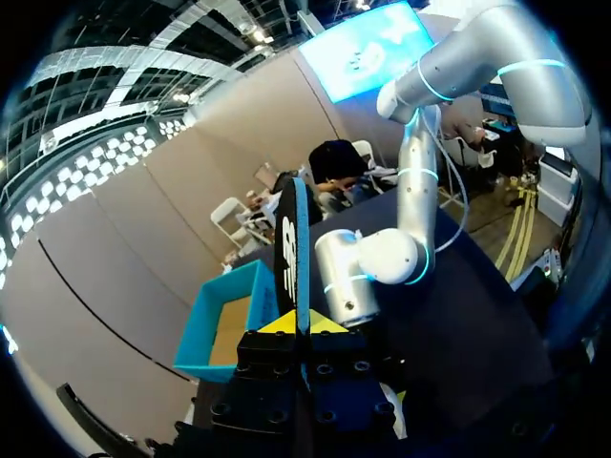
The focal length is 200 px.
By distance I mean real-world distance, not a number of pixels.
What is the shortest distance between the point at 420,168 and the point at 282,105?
1845 millimetres

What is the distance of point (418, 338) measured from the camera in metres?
0.35

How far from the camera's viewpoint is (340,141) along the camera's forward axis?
132.5cm

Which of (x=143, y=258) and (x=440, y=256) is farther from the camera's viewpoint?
(x=143, y=258)

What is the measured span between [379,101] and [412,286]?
48.2cm

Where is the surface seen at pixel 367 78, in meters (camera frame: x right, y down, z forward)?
(0.494, -1.213, 1.182)

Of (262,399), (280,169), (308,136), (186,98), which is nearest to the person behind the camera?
(262,399)

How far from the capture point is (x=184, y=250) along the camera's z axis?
1.95m

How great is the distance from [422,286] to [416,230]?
0.18 meters

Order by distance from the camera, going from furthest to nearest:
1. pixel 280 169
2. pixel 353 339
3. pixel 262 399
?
pixel 280 169 → pixel 353 339 → pixel 262 399

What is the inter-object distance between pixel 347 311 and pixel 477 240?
1.53m

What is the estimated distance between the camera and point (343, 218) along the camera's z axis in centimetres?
87.3

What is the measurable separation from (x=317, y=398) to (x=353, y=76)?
1794 mm

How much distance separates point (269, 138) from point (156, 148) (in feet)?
4.44

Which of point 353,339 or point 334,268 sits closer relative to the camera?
point 353,339

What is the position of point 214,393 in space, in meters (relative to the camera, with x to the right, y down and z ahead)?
(-0.283, 0.506, 0.441)

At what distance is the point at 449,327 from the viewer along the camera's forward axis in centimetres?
32.8

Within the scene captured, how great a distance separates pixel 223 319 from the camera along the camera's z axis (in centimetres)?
71.1

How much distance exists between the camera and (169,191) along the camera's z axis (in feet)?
6.17

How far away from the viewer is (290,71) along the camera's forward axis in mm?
1467

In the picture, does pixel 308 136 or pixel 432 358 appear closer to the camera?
pixel 432 358

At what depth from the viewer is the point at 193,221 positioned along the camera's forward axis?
213.4cm

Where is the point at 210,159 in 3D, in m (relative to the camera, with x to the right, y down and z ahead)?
(-1.196, -0.945, 2.272)
